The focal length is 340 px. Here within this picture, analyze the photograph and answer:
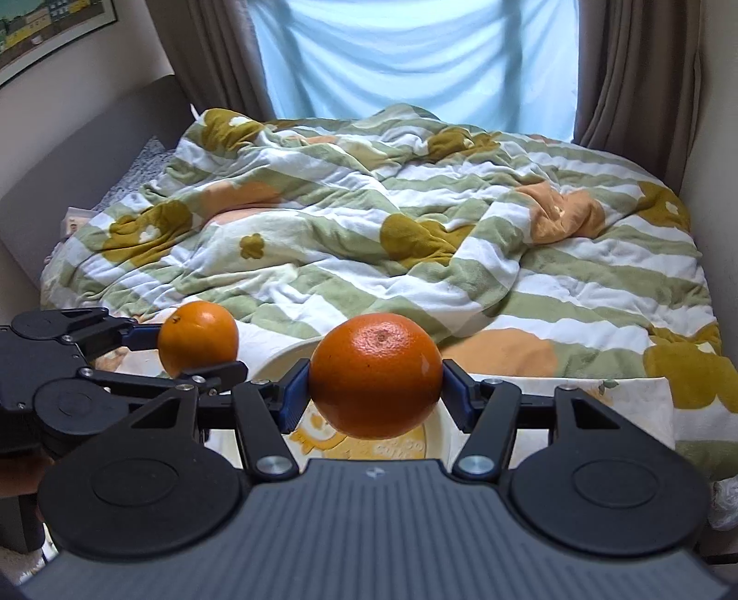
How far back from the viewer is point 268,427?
71 millimetres

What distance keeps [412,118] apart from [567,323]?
861mm

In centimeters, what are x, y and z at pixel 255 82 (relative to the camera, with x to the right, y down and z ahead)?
(-50.1, -85.0, 122.0)

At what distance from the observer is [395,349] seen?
4.53 inches

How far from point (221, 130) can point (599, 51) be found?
1.26 metres

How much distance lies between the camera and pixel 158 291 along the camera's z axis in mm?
750

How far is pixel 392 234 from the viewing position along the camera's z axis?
680 millimetres

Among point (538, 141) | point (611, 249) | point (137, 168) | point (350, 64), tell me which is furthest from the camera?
point (350, 64)

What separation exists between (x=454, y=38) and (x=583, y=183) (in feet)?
2.42

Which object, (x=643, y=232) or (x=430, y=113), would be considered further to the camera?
(x=430, y=113)

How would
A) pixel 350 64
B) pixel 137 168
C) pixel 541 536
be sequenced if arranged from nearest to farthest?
pixel 541 536 < pixel 137 168 < pixel 350 64

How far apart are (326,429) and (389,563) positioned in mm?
277

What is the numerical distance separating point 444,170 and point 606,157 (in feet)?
1.83

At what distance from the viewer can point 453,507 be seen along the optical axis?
0.05 metres

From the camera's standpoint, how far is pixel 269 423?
7.3cm

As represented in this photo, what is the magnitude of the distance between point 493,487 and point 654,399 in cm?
32.6

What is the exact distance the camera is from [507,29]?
92.2 centimetres

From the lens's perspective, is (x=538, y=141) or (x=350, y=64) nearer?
(x=538, y=141)

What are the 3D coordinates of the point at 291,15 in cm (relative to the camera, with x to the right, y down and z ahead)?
(-34.7, -112.8, 109.3)

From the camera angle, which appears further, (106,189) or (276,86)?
(276,86)

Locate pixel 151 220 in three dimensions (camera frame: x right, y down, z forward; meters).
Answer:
(-0.683, -0.194, 0.888)

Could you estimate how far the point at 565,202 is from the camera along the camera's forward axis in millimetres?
706

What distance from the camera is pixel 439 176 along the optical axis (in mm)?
877
